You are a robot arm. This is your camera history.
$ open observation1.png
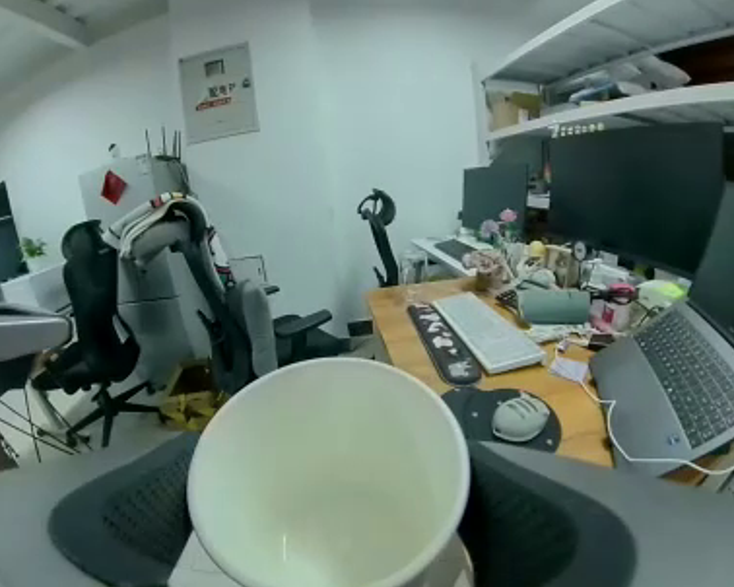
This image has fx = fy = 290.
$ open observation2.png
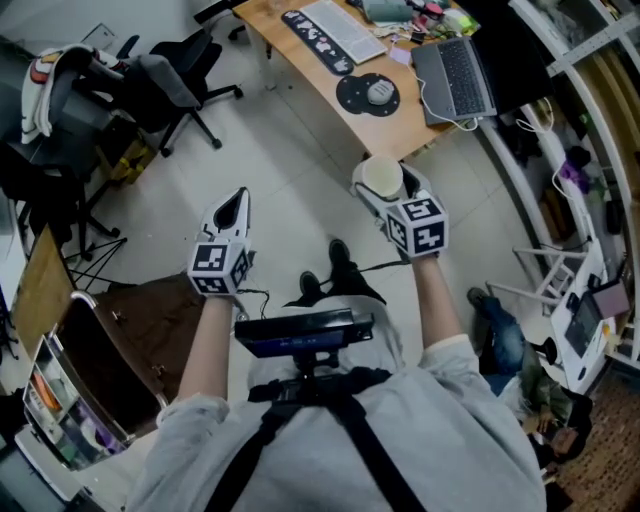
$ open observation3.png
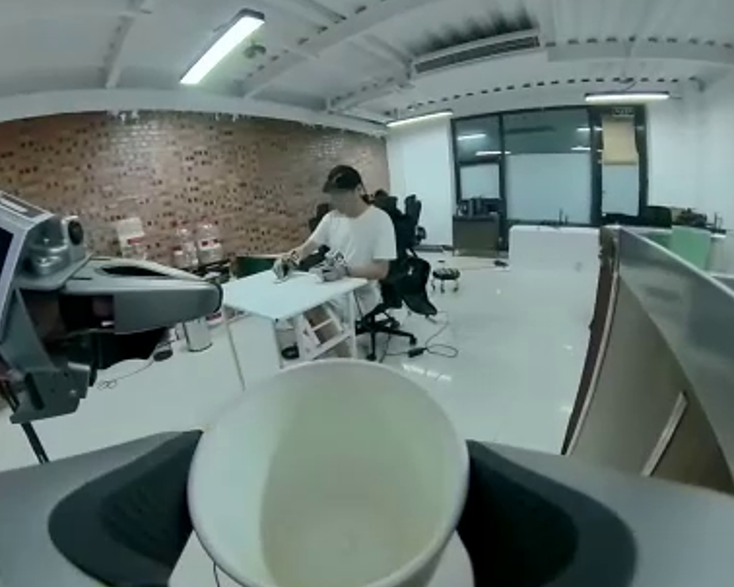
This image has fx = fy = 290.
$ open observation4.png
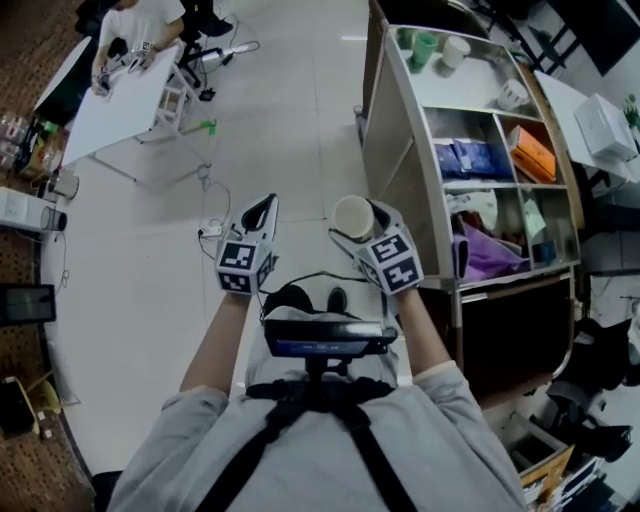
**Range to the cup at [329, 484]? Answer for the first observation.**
Approx. 0.09 metres.

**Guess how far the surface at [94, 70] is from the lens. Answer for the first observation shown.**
Approx. 1.31 metres.

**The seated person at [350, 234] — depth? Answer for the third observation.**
Approx. 1.75 metres.

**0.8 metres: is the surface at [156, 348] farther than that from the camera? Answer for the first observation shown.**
Yes.

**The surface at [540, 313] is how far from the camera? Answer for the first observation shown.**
Approx. 0.74 metres.

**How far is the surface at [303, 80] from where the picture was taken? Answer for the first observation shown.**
Approx. 1.53 metres.

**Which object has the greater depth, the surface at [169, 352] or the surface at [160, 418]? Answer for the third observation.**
The surface at [169, 352].

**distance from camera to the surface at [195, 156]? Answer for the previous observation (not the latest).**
Approx. 2.76 metres.

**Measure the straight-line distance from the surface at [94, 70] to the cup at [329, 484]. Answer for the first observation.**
Approx. 2.91 metres.

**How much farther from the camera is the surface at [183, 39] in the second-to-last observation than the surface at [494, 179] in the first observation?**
0.35 metres.

